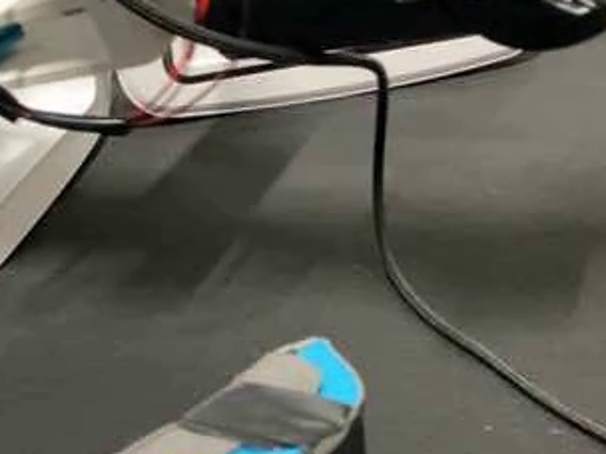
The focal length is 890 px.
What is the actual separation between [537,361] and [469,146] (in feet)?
0.58

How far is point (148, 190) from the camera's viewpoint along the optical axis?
44.2cm

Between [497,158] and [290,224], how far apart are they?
11.3 centimetres

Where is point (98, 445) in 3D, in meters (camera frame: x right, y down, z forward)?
(-0.066, 0.071, 0.280)

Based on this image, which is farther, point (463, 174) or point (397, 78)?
point (397, 78)

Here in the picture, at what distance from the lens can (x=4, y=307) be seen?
1.162ft

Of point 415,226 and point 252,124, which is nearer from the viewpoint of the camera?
point 415,226

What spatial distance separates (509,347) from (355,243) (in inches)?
3.53

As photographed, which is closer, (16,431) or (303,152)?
(16,431)

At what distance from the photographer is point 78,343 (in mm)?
330

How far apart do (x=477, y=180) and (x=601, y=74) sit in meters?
0.15

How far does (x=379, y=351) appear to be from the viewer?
320mm

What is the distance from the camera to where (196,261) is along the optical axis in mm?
379

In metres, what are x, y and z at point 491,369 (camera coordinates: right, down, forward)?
(0.063, 0.048, 0.309)

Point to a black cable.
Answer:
(513,375)

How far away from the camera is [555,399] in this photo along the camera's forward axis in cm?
29.4

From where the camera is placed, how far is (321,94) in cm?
53.4

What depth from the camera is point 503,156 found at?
0.45 m
